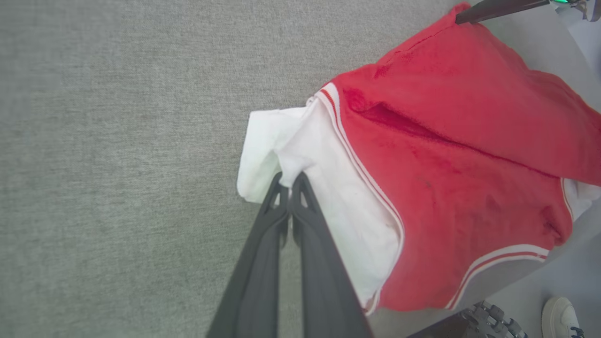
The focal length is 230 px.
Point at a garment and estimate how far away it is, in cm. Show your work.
Pixel: (466, 130)
Edges: (372, 64), (481, 270)
Span in the image = √((481 − 372)² + (270 − 64)²) = 233 px
Physical span ≈ 20.8 cm
Depth = focal length × physical span / span in the image = 230 × 20.8 / 233 = 20.5 cm
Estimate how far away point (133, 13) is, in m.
0.152
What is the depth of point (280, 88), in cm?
16.8
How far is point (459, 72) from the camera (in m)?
0.241
